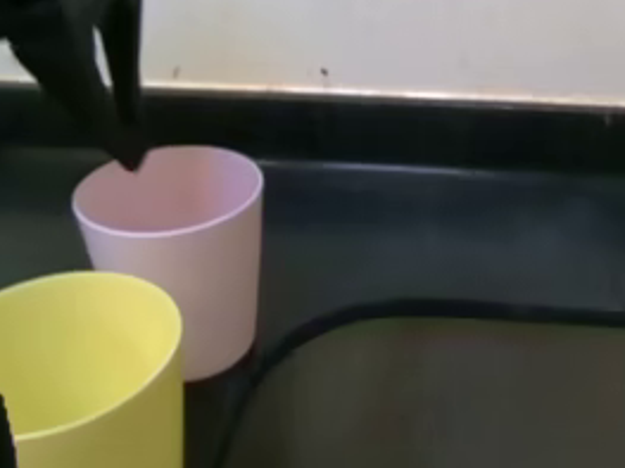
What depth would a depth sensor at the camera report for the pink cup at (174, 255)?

Estimated at 304 millimeters.

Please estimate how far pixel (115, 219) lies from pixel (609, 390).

Roughly 233 millimeters.

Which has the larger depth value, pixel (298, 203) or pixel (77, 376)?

Looks like pixel (298, 203).

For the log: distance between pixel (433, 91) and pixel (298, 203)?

Close to 114 millimeters.

